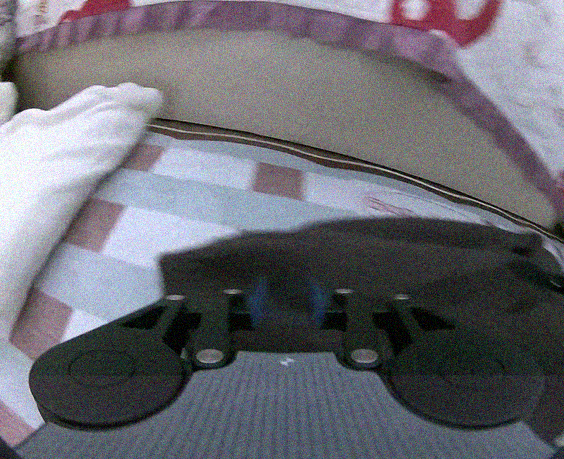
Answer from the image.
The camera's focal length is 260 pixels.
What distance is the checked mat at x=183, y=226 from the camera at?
By my estimate, the checked mat at x=183, y=226 is 10.8 inches from the camera.
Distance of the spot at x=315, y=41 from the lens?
Measured from the camera, the spot at x=315, y=41 is 11.6 inches away.
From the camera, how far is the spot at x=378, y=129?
The spot at x=378, y=129 lies at roughly 15.1 inches from the camera.
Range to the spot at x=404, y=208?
The spot at x=404, y=208 is at a depth of 15.0 inches.
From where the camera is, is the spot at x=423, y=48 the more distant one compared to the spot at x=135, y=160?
No.
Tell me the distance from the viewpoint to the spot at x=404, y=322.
The range from the camera to the spot at x=404, y=322 is 3.1 inches.
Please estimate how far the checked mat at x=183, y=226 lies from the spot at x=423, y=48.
Taking depth into account, the checked mat at x=183, y=226 and the spot at x=423, y=48 are 14.9 inches apart.
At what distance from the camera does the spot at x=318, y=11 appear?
In camera coordinates, the spot at x=318, y=11 has a depth of 10.1 inches.
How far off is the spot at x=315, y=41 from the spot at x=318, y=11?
The Euclidean distance from the spot at x=318, y=11 to the spot at x=315, y=41 measures 1.8 inches.
